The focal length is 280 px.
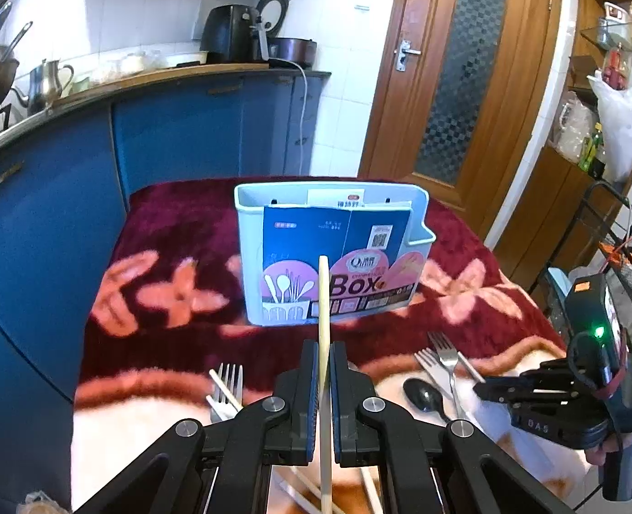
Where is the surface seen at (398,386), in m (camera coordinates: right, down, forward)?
(0.071, 0.113, 0.220)

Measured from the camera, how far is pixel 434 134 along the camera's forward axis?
130.4 cm

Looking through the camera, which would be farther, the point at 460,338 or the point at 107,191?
the point at 107,191

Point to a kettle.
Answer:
(46,84)

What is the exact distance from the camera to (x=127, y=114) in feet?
1.362

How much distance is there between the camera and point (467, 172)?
1343 mm

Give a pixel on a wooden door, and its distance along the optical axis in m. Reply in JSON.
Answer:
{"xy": [461, 77], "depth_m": 1.071}

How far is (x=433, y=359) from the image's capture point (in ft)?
0.799

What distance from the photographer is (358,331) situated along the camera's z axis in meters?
0.265

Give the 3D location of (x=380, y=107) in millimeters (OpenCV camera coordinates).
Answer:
(330, -792, 1309)

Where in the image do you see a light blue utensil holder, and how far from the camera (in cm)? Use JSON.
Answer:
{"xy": [249, 237], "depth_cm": 21.2}

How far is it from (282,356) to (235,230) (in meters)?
0.200

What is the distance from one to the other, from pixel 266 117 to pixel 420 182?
0.938 m

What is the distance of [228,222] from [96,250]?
339mm

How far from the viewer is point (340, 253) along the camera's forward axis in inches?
8.93

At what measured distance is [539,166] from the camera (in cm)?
101.9

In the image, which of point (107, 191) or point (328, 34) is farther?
point (328, 34)

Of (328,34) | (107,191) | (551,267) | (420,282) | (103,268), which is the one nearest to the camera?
(420,282)

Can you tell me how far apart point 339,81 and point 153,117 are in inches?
45.25

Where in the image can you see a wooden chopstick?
[324, 292]

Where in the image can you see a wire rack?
(629, 246)

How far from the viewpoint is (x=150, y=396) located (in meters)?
0.182
